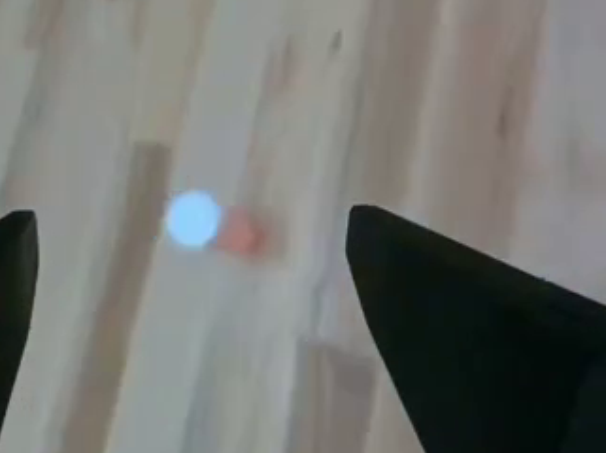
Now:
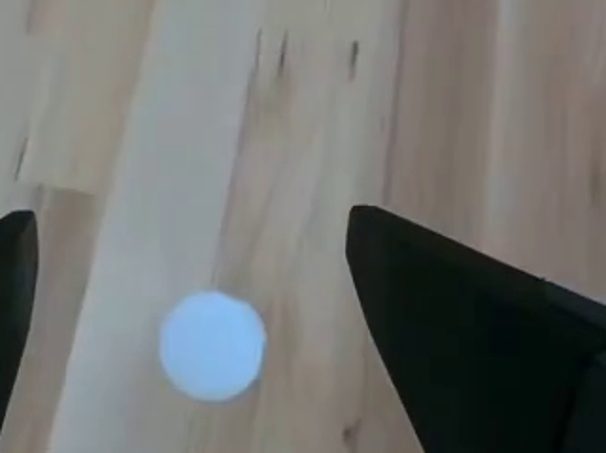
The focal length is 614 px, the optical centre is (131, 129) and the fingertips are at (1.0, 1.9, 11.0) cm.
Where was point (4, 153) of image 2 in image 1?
[117, 124]
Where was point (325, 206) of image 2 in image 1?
[312, 147]
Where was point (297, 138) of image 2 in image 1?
[296, 102]
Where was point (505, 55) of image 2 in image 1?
[446, 32]
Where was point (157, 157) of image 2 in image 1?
[207, 121]
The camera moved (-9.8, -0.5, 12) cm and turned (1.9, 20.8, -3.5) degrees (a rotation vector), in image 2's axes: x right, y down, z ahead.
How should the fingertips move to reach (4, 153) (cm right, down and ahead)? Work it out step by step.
In image 1: (117, 124)
Lens distortion: small
With the camera's turn undone = (117, 124) rotated by (-1.9, -20.8, 3.5) degrees = (-119, 137)
Disparity in x = -119 − 4 = -123 px
Pixels from centre = -119 − 131 = -250 px
Depth = (focal length × move right − pixels from centre × move ahead) / disparity = (614 × (-9.8) − (-250) × 12) / (-123) = (-6017.2 − (-3000)) / (-123) = -3017.2 / (-123) = 24.5 cm
Right of the camera = (x − centre x) × depth / focal length = (4 − 131) × 24.5 / 614 = -5.1 cm
Down from the camera = (y − centre y) × depth / focal length = (153 − 129) × 24.5 / 614 = 1.0 cm
Offset = (right, down, depth) − fingertips = (-5.1, 1.0, 24.5) − (1.0, 1.9, 11.0) = (-6.1, -0.9, 13.5) cm
Between the fingers? no
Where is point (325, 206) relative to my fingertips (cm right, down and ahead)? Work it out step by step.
In image 1: (312, 147)
Lens distortion: small
With the camera's turn undone = (312, 147) rotated by (-1.9, -20.8, 3.5) degrees = (82, 170)
Disparity in x = 82 − 325 = -243 px
Pixels from centre = 82 − 131 = -49 px
Depth = (focal length × move right − pixels from centre × move ahead) / disparity = (614 × (-9.8) − (-49) × 12) / (-243) = (-6017.2 − (-588)) / (-243) = -5429.2 / (-243) = 22.3 cm
Right of the camera = (x − centre x) × depth / focal length = (325 − 131) × 22.3 / 614 = 7.0 cm
Down from the camera = (y − centre y) × depth / focal length = (206 − 129) × 22.3 / 614 = 2.8 cm
Offset = (right, down, depth) − fingertips = (7.0, 2.8, 22.3) − (1.0, 1.9, 11.0) = (6.0, 0.9, 11.3) cm
Between the fingers? no
